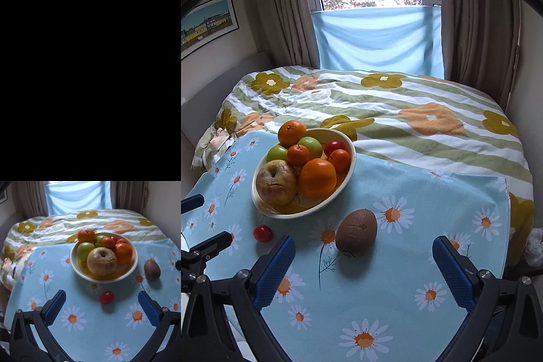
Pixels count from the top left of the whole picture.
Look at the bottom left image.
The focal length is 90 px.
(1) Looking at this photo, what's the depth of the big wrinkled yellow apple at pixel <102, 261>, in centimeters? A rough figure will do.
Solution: Close to 18 cm.
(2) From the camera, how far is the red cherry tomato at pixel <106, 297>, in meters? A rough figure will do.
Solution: The camera is 0.18 m from the red cherry tomato at pixel <106, 297>.
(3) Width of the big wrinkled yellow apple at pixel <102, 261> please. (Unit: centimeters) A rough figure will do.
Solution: About 7 cm, judging by the image.
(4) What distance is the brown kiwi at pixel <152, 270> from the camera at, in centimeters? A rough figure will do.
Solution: The depth is 21 cm.
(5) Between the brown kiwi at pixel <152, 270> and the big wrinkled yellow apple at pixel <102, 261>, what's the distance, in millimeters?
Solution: That's roughly 139 mm.
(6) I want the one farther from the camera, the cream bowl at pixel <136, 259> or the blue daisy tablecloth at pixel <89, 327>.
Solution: Looks like the cream bowl.
